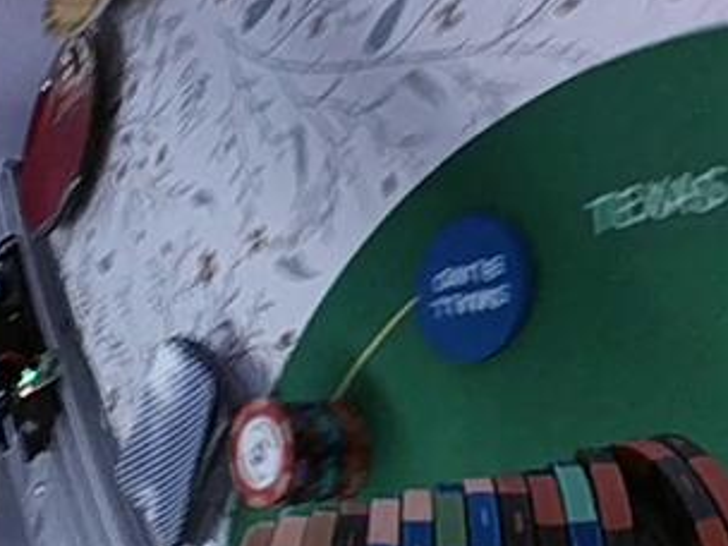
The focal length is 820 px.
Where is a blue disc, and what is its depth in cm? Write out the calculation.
Position in the image: (480, 271)
Edge pixels: (475, 216), (475, 360)
Size in pixels = 360 - 216 = 144 px
Actual size ~ 4.7 cm
Distance = focal length * actual size / size in pixels = 820 * 4.7 / 144 = 26.8 cm
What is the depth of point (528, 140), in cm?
26.4
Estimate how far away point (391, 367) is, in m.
0.292
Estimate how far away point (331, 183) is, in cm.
33.7
